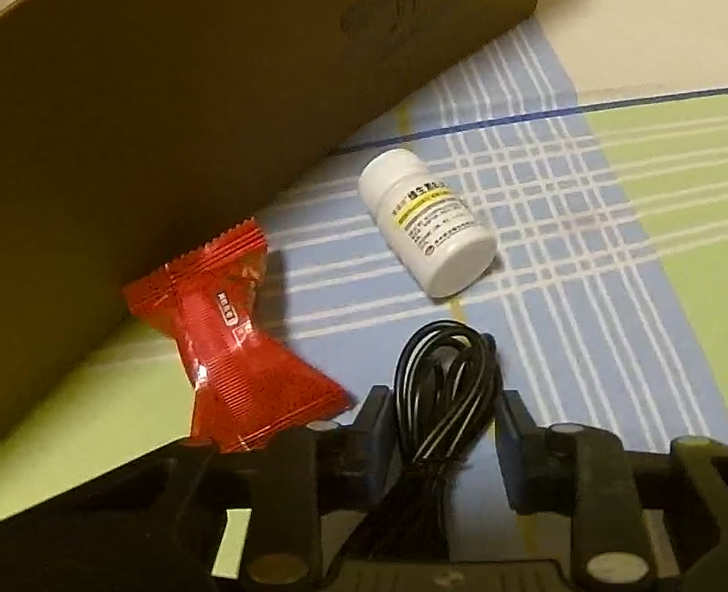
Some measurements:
nearer the camera? the point at (53, 39) or the point at (245, 26)
(A) the point at (245, 26)
(B) the point at (53, 39)
(B) the point at (53, 39)
The point at (490, 24) closer than the point at (644, 433)?
(A) Yes
(B) No
(B) No
Less than 7.8cm between the lens and the point at (223, 372)?
(A) Yes
(B) No
(B) No
Camera distance of the point at (640, 73)?
(A) 23cm
(B) 36cm
(A) 23cm
The point at (696, 259) — depth?
(A) 59cm
(B) 33cm
(C) 10cm
(D) 19cm
(D) 19cm
Give an estimate of the distance between the point at (490, 24) and the point at (644, 433).
(A) 18cm
(B) 6cm
(C) 3cm
(D) 10cm
(A) 18cm
how far away is the point at (696, 259) from the point at (245, 26)
(A) 34cm
(B) 66cm
(C) 17cm
(C) 17cm
